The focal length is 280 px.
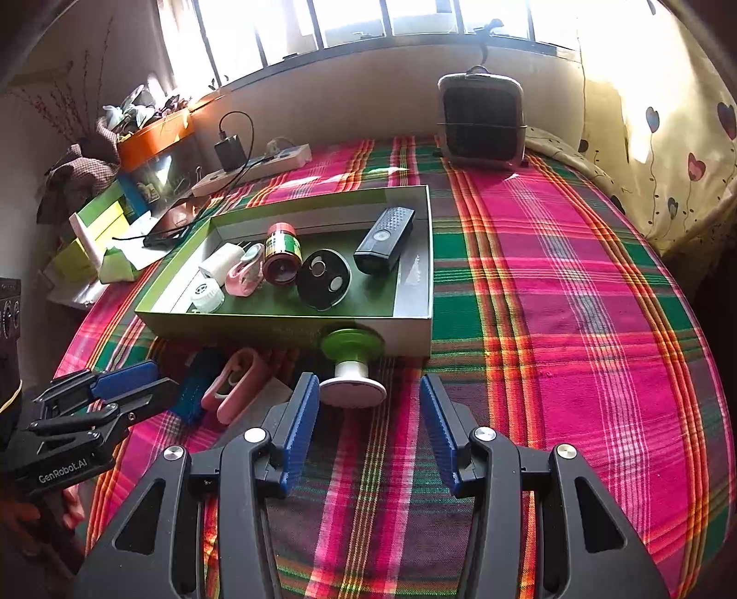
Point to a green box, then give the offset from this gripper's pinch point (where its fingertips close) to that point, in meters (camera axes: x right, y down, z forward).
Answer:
(295,327), offset (-0.041, -0.026, 0.024)

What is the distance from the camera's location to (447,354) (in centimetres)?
15.7

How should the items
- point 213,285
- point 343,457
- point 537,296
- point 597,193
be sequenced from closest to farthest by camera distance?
point 343,457 → point 537,296 → point 213,285 → point 597,193

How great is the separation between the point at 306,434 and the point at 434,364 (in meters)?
0.087

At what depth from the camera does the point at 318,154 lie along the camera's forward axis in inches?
18.77

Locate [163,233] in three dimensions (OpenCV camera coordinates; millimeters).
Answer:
(-304, -112, 332)

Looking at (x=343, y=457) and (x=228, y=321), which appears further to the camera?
(x=228, y=321)

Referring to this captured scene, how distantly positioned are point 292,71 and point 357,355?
2.009 feet

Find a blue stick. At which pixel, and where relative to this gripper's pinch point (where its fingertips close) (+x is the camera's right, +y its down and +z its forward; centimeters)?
(196, 385), offset (-11.2, 1.3, 2.6)

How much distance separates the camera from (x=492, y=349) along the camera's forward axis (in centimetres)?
15.2

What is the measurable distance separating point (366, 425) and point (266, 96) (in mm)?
666

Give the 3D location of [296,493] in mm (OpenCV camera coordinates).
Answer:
(-35, 92, 117)

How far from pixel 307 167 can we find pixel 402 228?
316 mm

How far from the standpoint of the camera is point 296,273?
21.5cm

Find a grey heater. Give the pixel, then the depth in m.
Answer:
(482, 122), 0.277 m

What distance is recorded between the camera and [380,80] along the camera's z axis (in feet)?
1.365

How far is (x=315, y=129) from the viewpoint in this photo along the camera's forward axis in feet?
1.686

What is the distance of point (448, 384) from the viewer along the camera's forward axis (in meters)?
0.144

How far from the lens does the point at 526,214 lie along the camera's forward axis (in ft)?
0.785

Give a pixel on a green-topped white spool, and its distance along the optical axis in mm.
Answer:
(353, 364), 135 mm

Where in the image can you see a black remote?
(385, 240)

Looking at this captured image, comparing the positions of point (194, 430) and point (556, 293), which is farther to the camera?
point (556, 293)

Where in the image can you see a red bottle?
[282,251]
